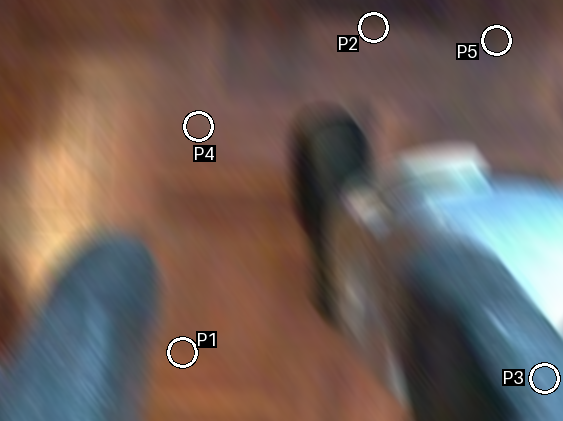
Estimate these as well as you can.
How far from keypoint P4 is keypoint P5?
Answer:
Roughly 29.0 cm in a straight line.
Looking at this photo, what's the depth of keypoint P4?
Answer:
It's 61.4 cm away.
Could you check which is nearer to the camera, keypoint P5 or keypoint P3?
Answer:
Looks like keypoint P3.
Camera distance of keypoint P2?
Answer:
Estimated at 62.2 cm.
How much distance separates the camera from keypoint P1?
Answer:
I'd say 63.7 cm.
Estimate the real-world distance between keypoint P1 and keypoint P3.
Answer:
Straight line: 59.7 cm.
